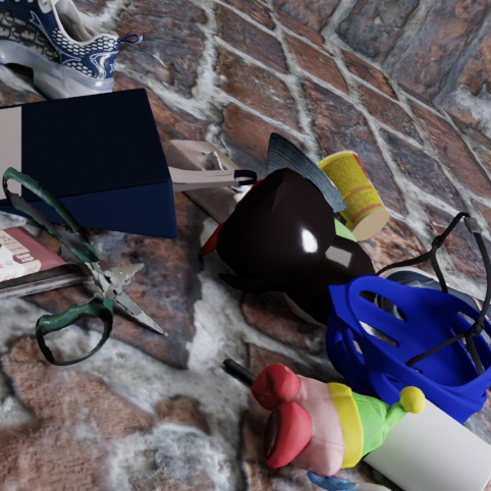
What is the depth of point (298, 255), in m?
0.95
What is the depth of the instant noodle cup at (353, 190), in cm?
139.4
